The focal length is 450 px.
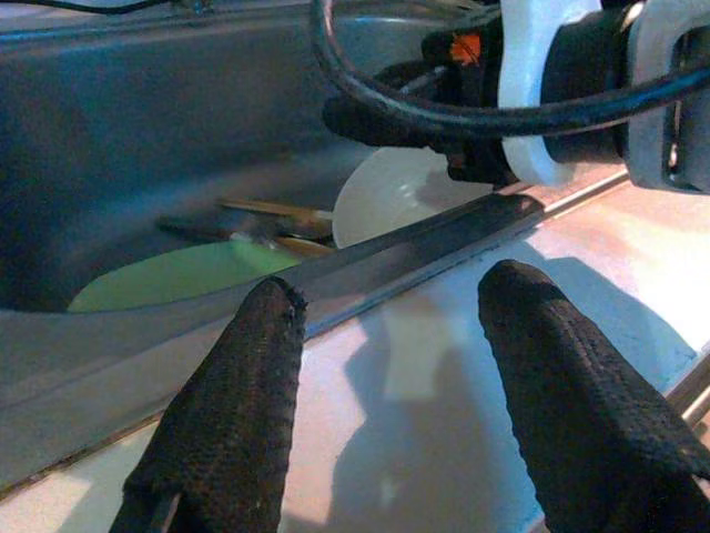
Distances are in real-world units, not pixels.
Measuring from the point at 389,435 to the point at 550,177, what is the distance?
0.103 meters

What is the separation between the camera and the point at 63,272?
375mm

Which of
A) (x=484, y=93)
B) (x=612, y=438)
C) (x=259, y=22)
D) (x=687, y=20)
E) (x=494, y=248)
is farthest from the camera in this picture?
(x=259, y=22)

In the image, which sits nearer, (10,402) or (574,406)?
(574,406)

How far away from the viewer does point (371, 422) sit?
121 millimetres

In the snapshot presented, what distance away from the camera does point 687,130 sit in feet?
0.393

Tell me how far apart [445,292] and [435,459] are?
0.059 m

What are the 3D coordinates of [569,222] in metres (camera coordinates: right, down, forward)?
(0.093, -0.020, 0.198)

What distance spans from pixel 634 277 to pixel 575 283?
0.025 m

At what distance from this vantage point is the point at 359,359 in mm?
135

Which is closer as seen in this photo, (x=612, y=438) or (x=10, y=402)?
(x=612, y=438)

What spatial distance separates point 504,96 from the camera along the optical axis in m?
0.137

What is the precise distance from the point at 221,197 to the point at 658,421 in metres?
0.475

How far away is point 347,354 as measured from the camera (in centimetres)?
13.5

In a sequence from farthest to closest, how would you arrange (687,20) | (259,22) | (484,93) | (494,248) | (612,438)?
(259,22), (494,248), (484,93), (687,20), (612,438)

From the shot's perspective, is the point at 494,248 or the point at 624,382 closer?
the point at 624,382

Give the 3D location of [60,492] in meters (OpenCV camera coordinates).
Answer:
(-0.067, 0.050, 0.099)

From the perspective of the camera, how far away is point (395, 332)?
5.63 inches

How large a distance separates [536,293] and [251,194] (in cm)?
44.4

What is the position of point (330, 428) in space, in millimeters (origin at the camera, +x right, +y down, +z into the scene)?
(-8, 43, 119)

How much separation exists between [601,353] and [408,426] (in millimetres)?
66

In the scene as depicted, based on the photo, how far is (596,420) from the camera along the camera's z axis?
6.0 cm

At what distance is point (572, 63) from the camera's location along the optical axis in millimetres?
128
